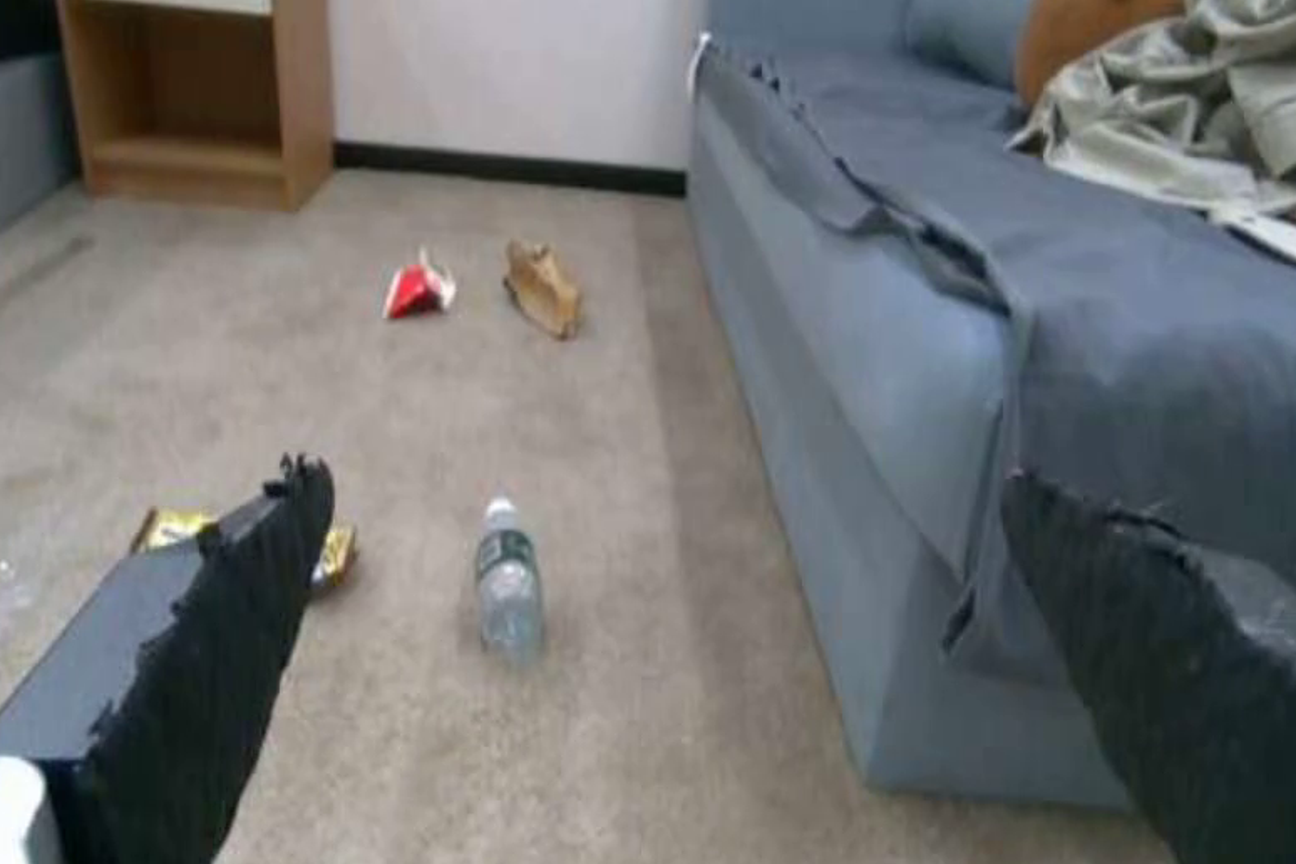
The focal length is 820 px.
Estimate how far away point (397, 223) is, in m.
1.62
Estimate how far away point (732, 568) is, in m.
0.88
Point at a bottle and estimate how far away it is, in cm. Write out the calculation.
Position in the image: (509, 576)
Edge pixels: (499, 496), (516, 661)
Size in the image = sqrt((516 - 499)^2 + (661 - 496)^2) = 166 px
True size: about 14.9 cm
Distance from the camera = focal length * true size / size in the image = 820 * 14.9 / 166 = 73.6 cm
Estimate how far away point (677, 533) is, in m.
0.92
